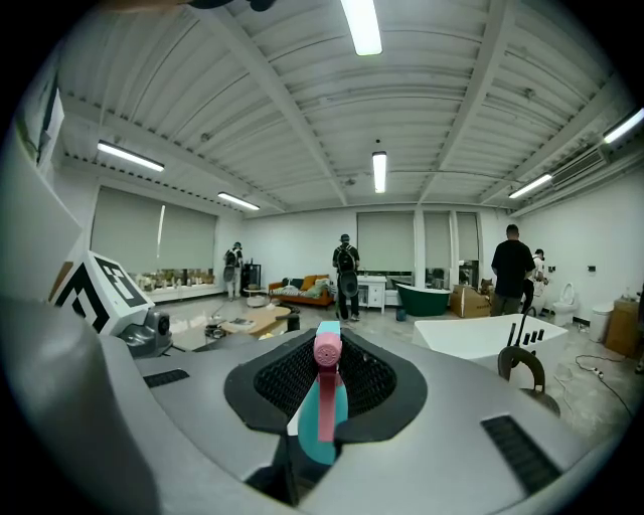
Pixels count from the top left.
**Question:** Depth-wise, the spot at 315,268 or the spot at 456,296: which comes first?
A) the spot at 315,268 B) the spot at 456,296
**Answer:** B) the spot at 456,296

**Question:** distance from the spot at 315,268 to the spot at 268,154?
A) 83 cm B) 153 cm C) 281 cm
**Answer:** C) 281 cm

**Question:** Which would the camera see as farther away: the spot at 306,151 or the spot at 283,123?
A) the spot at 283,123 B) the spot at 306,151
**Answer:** B) the spot at 306,151

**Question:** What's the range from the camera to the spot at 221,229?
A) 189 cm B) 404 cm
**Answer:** B) 404 cm

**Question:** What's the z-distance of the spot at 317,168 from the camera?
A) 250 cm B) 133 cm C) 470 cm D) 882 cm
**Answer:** A) 250 cm

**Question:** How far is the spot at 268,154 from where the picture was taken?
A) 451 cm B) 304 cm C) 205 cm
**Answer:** C) 205 cm

